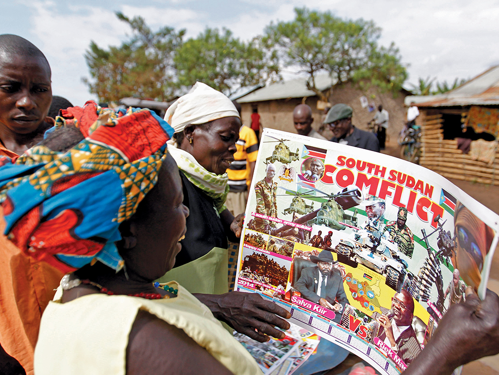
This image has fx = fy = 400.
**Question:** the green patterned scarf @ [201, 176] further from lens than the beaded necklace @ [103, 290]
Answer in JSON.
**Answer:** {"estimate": true}

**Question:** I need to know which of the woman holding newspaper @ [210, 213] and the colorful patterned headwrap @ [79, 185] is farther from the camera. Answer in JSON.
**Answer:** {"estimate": "woman holding newspaper"}

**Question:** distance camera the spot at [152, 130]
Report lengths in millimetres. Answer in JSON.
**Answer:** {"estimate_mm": 664}

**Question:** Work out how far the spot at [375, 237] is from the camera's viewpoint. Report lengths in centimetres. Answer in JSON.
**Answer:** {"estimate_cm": 88.0}

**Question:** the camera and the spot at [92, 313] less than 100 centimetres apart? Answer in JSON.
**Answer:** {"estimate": true}

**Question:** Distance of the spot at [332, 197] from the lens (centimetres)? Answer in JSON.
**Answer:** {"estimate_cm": 95.2}

